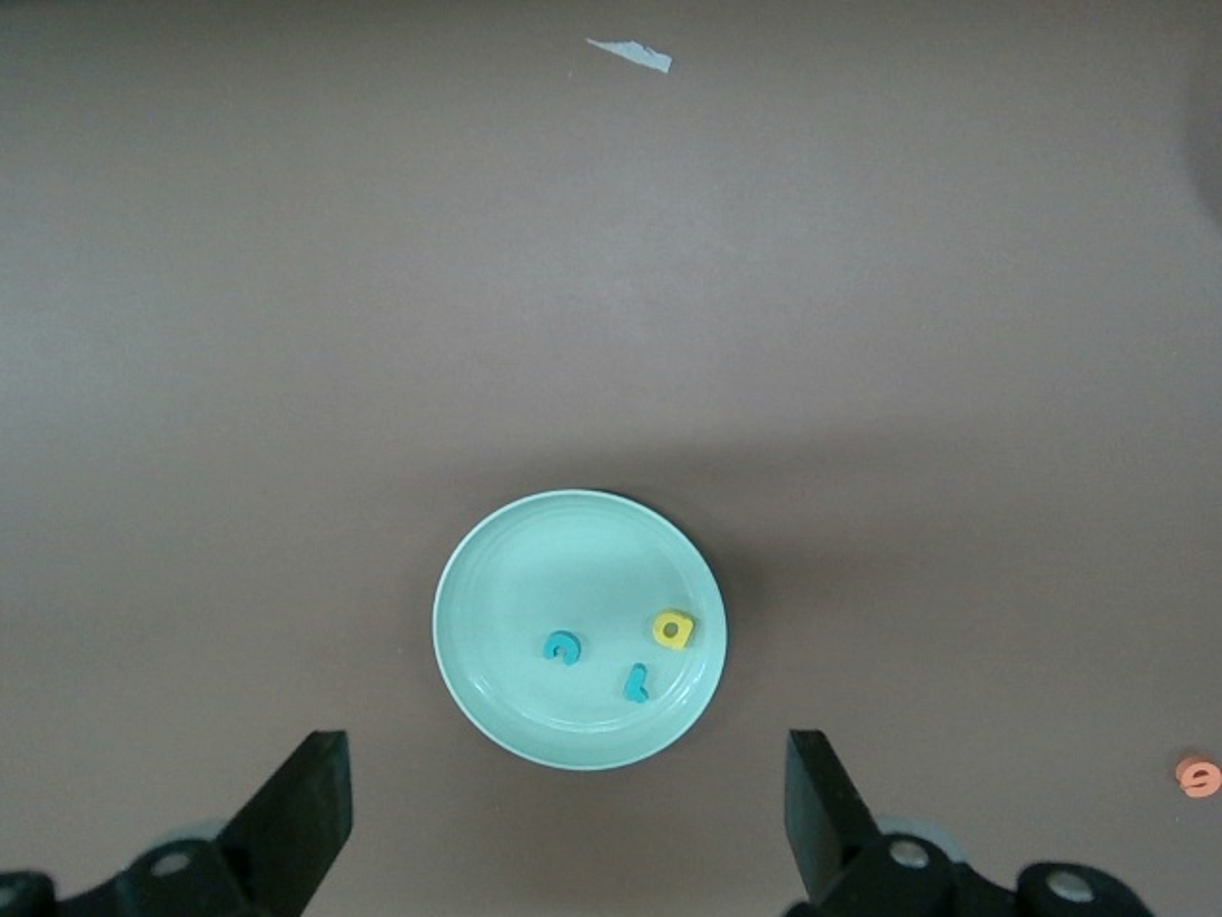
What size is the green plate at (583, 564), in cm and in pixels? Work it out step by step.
True size ≈ 19.7 cm
Opposite edges: (434, 630), (726, 630)
Size in the image = 726 − 434 = 292 px
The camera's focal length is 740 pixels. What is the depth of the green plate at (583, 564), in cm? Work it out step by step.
Distance from the camera = focal length × true size / size in the image = 740 × 19.7 / 292 = 49.9 cm
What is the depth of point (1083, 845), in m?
0.518
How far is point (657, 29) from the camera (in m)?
0.451
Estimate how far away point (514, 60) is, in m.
0.460
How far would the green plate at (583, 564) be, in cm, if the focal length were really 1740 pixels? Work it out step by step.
Distance from the camera = focal length × true size / size in the image = 1740 × 19.7 / 292 = 117.4 cm
